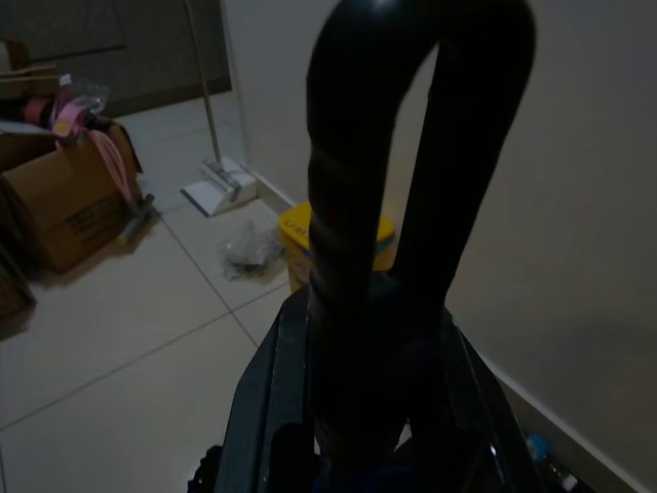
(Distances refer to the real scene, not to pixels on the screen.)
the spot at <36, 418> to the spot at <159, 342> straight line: 27.1 centimeters.
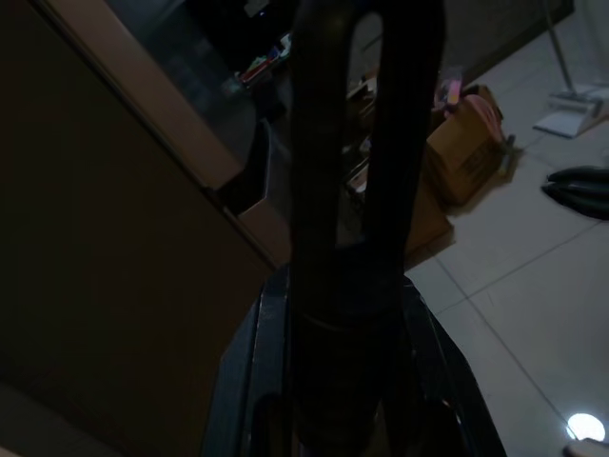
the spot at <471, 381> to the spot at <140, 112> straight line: 43.5 centimeters.
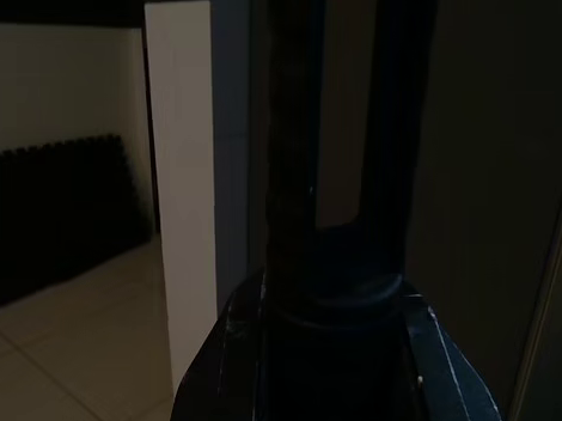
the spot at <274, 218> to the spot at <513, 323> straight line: 57.0 centimeters.
